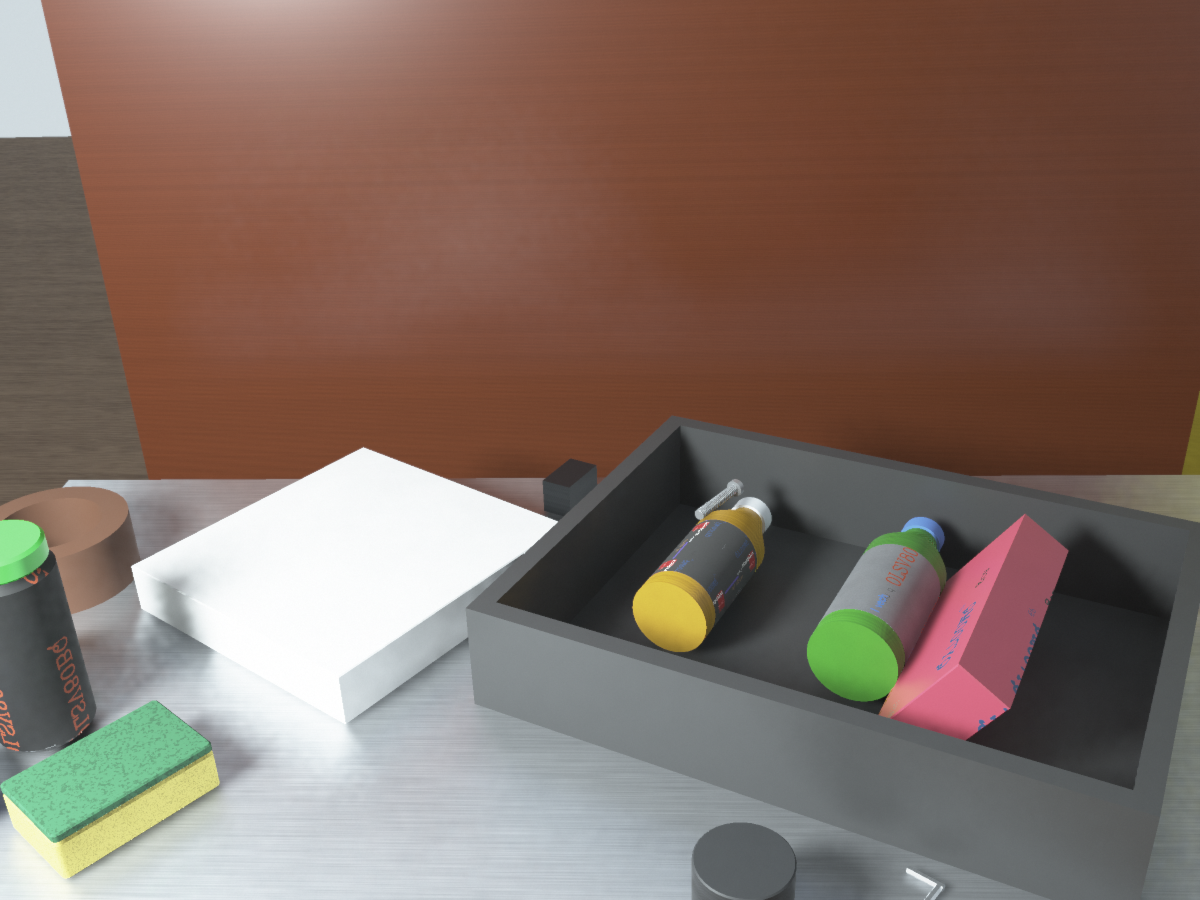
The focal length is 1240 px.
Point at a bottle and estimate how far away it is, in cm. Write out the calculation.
Position in the image: (702, 576)
Edge pixels: (676, 547), (737, 594)
Apparent span = sqrt((737 - 676)^2 + (594 - 547)^2) = 77 px
Actual span: about 5.2 cm
Depth = focal length * actual span / apparent span = 1240 * 5.2 / 77 = 83.7 cm
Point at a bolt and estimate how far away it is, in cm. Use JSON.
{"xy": [731, 491], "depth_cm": 91.8}
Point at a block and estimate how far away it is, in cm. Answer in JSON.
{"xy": [568, 486], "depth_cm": 99.4}
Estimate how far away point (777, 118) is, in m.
1.089
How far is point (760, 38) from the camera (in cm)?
105.8
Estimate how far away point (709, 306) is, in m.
1.173
